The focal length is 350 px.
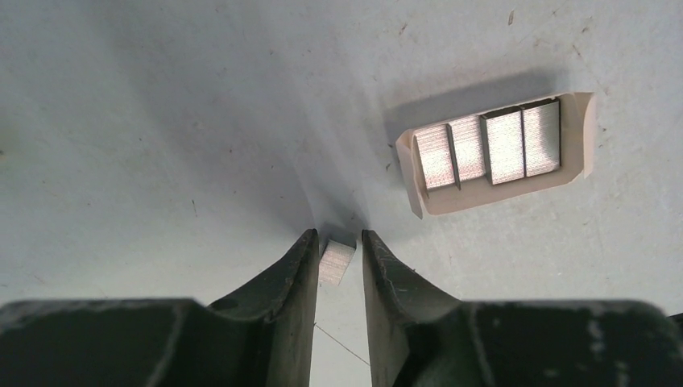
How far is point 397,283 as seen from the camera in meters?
0.09

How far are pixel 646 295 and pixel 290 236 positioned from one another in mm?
170

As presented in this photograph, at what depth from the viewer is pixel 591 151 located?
11.8 cm

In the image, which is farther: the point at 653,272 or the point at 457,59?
the point at 653,272

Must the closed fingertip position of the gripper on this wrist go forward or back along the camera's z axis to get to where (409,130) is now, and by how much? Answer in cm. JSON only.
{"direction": "back", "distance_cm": 2.1}

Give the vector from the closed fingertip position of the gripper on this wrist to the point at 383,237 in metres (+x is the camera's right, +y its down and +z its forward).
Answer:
(0.019, 0.001, 0.003)

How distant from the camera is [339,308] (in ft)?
0.56

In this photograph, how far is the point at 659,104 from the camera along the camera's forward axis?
12.5 centimetres

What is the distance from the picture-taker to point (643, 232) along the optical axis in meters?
0.15

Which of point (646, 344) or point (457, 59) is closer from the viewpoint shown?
point (646, 344)

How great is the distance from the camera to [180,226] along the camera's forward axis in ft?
0.50

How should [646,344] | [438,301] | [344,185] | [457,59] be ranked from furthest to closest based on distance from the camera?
[344,185]
[457,59]
[438,301]
[646,344]

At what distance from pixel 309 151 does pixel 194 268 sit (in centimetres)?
8.1

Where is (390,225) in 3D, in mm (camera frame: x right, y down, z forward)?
(20, 13, 149)

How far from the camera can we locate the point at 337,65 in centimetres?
12.2

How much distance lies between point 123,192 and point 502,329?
15.8cm

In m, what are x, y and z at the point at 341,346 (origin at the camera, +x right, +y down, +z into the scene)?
(-0.001, 0.080, 0.183)

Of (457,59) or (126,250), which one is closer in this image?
(457,59)

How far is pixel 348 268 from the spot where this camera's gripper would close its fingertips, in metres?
0.02

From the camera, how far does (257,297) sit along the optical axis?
0.08m

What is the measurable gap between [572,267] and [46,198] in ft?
0.77

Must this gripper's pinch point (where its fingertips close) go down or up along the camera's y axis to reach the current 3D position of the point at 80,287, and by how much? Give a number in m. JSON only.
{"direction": "down", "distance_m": 0.028}

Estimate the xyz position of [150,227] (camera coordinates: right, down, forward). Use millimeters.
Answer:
(-86, 15, 154)

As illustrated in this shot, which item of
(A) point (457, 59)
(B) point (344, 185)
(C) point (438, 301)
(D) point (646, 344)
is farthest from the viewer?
(B) point (344, 185)

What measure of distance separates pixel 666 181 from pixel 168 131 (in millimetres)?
198

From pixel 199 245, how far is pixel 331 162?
73mm

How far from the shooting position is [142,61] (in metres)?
0.12
